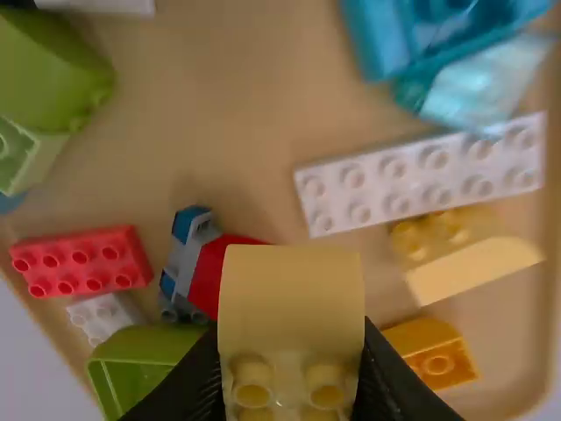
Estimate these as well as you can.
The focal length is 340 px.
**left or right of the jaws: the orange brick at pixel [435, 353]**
right

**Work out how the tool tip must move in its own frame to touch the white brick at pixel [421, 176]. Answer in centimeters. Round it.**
6 cm right, then 2 cm up, then 7 cm forward

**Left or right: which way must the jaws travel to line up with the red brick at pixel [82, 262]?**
left

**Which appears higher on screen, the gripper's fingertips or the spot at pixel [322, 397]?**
the gripper's fingertips

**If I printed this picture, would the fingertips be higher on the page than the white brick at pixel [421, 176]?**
no

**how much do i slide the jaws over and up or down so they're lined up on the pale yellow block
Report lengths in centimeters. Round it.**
0 cm right, then 2 cm up

